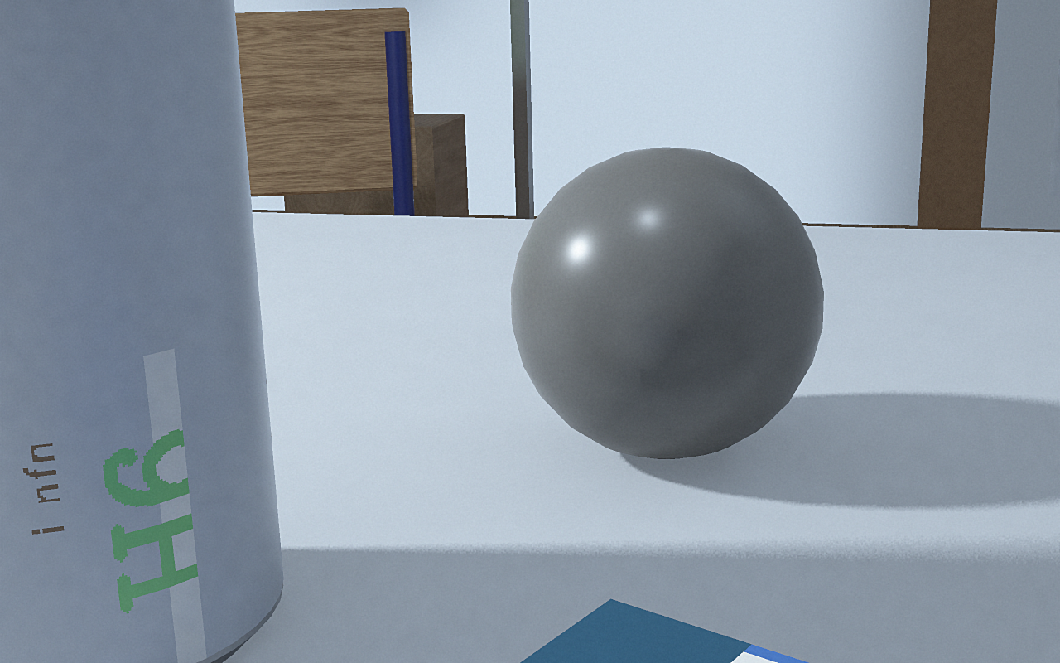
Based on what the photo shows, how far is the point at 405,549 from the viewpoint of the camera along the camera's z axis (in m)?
0.209

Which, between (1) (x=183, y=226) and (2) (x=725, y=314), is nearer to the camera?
(1) (x=183, y=226)

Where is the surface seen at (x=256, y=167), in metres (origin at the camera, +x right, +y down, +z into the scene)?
(-0.372, -0.222, 1.776)

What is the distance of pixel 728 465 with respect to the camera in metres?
0.239

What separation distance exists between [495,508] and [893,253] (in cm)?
21.8

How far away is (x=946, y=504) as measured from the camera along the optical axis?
8.65 inches

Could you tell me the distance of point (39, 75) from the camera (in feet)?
0.460

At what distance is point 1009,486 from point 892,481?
20 mm

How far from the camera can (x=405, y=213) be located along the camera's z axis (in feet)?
5.924

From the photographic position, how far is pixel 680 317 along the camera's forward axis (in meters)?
0.211

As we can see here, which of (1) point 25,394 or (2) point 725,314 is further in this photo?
(2) point 725,314

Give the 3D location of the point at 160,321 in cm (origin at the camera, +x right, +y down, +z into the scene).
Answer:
(-4.4, -0.1, 15.4)

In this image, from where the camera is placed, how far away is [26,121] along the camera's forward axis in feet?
0.462

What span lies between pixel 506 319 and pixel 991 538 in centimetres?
15.7

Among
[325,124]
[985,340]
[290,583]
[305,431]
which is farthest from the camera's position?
[325,124]

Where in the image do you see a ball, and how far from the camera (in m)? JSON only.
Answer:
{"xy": [667, 302], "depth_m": 0.211}

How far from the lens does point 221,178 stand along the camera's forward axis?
0.526 feet

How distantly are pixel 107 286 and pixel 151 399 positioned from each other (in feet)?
0.049
